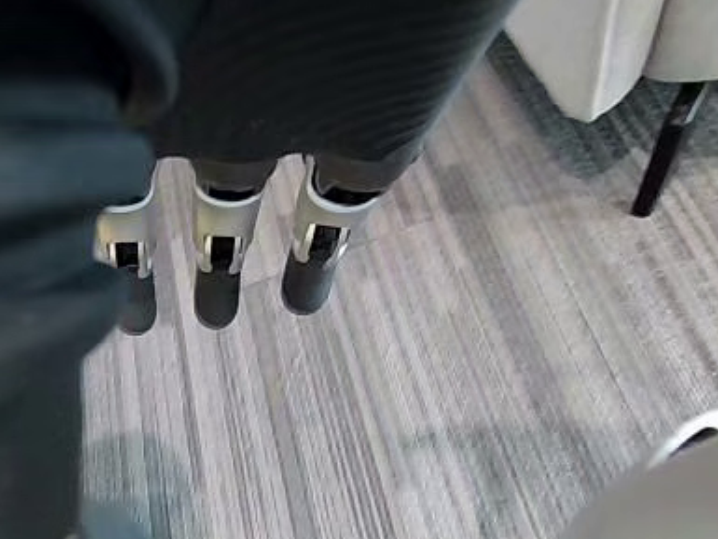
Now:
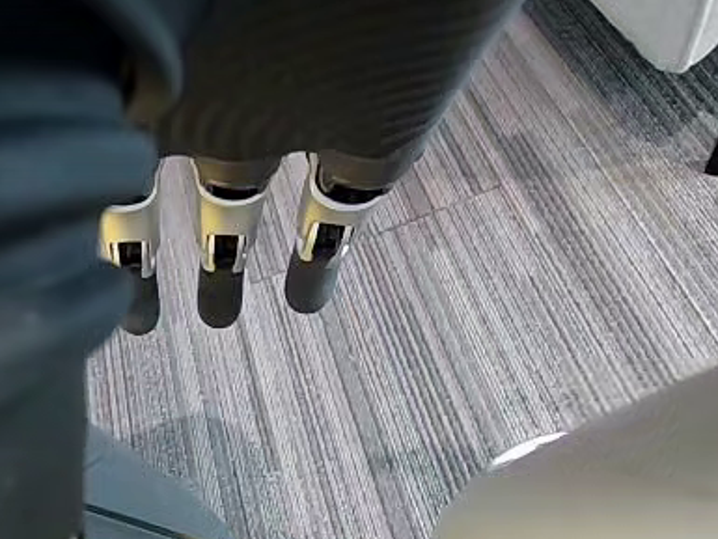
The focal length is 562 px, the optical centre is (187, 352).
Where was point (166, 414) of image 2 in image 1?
[107, 430]
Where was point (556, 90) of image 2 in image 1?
[497, 121]
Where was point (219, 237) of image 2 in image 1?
on the gripper
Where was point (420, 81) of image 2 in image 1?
on the gripper
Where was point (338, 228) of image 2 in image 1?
on the gripper
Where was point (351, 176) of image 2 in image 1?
on the gripper
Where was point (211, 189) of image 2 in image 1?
on the gripper
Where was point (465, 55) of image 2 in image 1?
on the gripper
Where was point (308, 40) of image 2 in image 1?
on the gripper
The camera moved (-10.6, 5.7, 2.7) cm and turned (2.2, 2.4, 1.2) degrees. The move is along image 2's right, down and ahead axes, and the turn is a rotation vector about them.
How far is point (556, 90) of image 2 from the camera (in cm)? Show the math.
Match in image 1: (497, 121)
Lens distortion: small
Without the rotation = (497, 121) rotated by (-2.2, -2.4, -1.2) degrees = (458, 145)
Shift in x = 458 - 556 = -98 px
Pixels from centre = 458 - 187 = 271 px
Depth = (focal length × move right - pixels from centre × move ahead) / shift = (562 × (-10.6) - 271 × 2.7) / (-98) = (-5957.2 - 731.7) / (-98) = -6688.9 / (-98) = 68.3 cm
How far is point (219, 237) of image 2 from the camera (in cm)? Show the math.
Match in image 1: it moves with the camera, so can't triangulate
Estimated depth ≈ 14.8 cm
